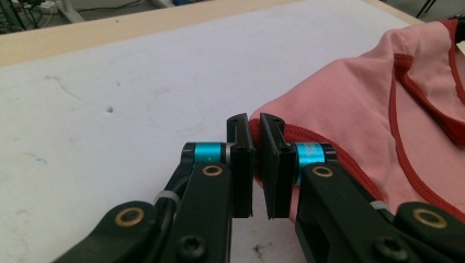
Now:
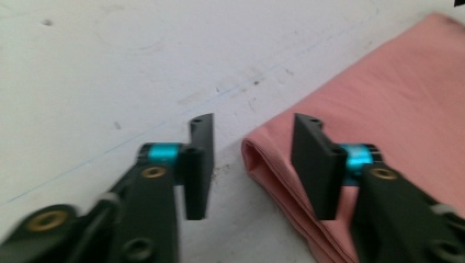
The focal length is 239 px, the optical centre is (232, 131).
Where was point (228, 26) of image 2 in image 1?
[257, 102]
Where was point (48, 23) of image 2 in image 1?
[111, 110]
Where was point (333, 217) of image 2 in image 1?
on the gripper
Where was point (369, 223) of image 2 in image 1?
on the gripper
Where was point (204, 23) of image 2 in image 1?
[237, 100]
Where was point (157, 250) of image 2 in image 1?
on the gripper
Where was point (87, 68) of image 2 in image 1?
[144, 152]
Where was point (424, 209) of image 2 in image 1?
on the gripper
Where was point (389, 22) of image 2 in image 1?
hidden
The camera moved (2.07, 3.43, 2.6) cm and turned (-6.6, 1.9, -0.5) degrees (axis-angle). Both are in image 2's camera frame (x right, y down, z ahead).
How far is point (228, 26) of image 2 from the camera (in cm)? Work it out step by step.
Same point in image 1: (257, 102)
Lens distortion: small
With the camera's turn undone = (257, 102) rotated by (6.6, -1.9, 0.5) degrees = (250, 74)
Disparity in y = 74 - 26 = 48 px
Pixels from centre = 74 - 131 = -57 px
Depth = (focal length * move down - pixels from centre * move ahead) / disparity = (239 * 3.43 - (-57) * 2.6) / 48 = (819.77 - (-148.2)) / 48 = 967.97 / 48 = 20.2 cm
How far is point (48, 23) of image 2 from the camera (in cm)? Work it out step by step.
Same point in image 1: (111, 110)
Lens distortion: small
With the camera's turn undone = (111, 110) rotated by (6.6, -1.9, 0.5) degrees = (99, 80)
Disparity in y = 80 - 23 = 57 px
Pixels from centre = 80 - 131 = -51 px
Depth = (focal length * move down - pixels from centre * move ahead) / disparity = (239 * 3.43 - (-51) * 2.6) / 57 = (819.77 - (-132.6)) / 57 = 952.37 / 57 = 16.7 cm
